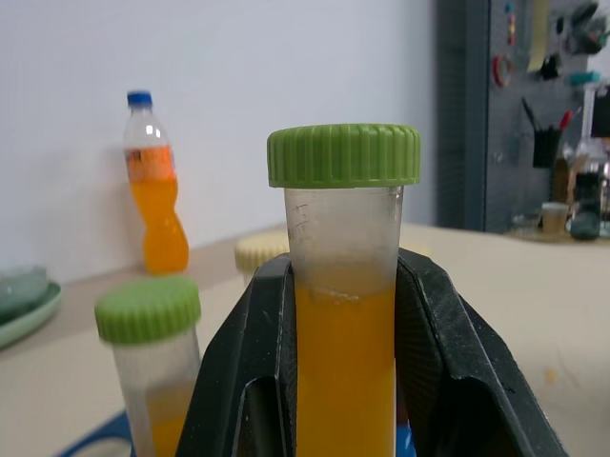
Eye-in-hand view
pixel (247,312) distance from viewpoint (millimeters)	71
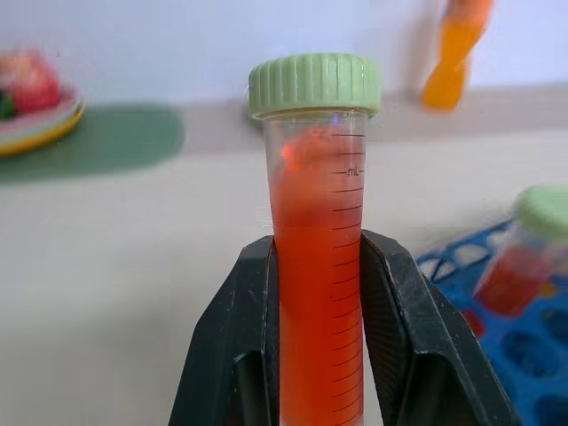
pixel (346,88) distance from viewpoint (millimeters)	76
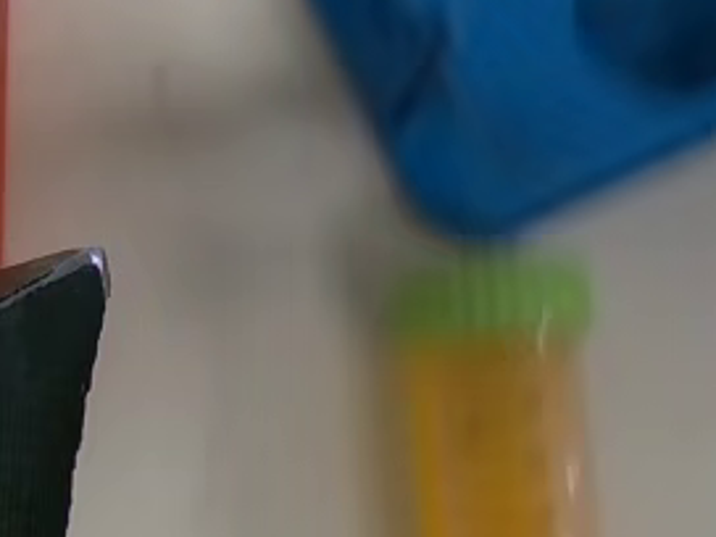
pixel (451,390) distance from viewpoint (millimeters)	182
